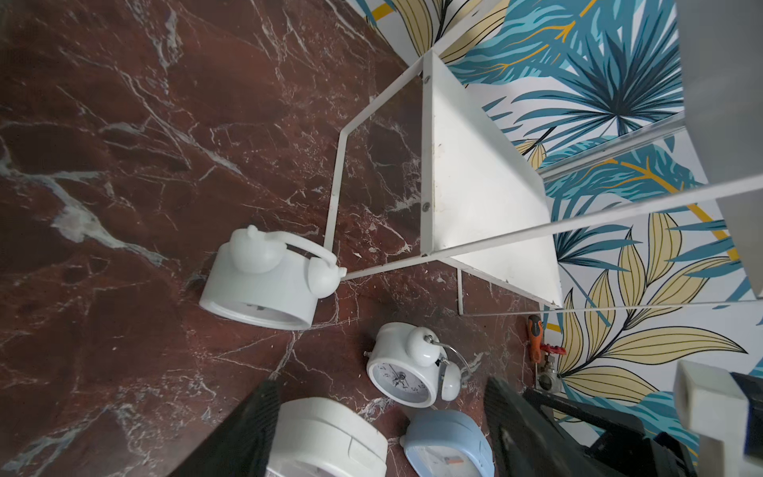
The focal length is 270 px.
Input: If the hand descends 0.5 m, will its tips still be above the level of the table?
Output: no
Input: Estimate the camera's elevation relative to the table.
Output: It's 0.28 m up.
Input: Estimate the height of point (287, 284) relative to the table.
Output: Its height is 0.09 m.
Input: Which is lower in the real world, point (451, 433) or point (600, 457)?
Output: It's point (451, 433).
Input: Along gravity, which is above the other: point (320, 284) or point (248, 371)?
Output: Point (320, 284) is higher.
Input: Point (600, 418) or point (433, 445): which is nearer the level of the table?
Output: It's point (433, 445).
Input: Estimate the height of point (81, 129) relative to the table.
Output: It's 0.00 m up.
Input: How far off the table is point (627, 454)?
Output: It's 0.22 m up.
